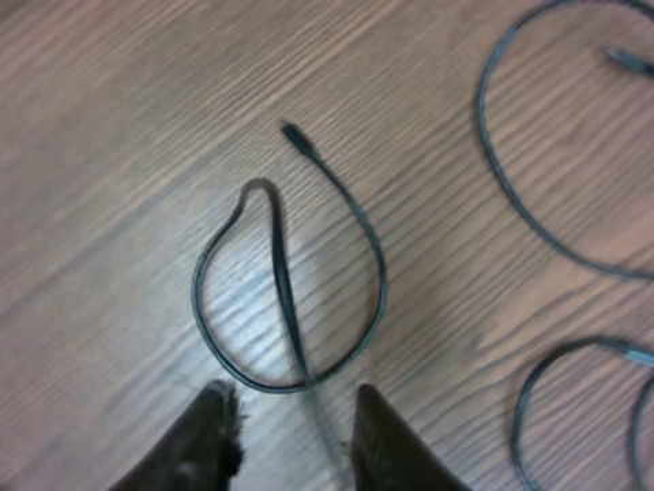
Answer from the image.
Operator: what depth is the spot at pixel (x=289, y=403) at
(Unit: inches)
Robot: 11.0 inches
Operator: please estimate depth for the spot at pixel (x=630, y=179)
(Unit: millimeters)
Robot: 301 millimeters
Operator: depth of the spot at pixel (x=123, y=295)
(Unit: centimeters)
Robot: 28.3 centimeters
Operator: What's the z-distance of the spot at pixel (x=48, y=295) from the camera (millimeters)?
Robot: 281 millimeters
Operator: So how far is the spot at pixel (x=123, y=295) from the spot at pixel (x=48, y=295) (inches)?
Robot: 2.0 inches
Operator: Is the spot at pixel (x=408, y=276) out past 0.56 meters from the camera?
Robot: no
